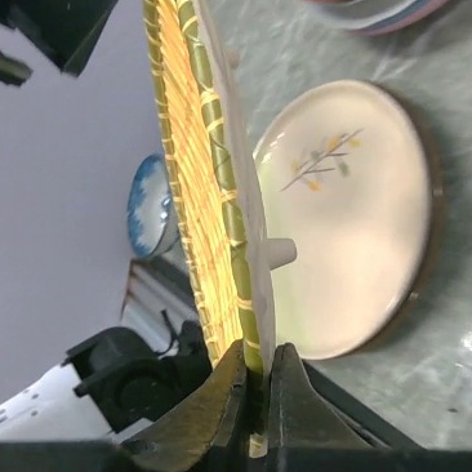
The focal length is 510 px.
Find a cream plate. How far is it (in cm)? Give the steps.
Position in the image: (339, 159)
Edges: (332, 82), (364, 342)
Span in the image = √((364 - 332)² + (342 - 82)²) = 262 px
Real span ≈ 19.6 cm
Depth = focal length × real span / span in the image = 510 × 19.6 / 262 = 38.2 cm
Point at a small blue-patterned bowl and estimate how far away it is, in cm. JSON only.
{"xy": [152, 218], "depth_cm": 62.4}
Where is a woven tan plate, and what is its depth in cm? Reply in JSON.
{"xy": [234, 243], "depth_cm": 10.5}
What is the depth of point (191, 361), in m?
0.50
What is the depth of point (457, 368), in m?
0.33
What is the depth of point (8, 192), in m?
0.62
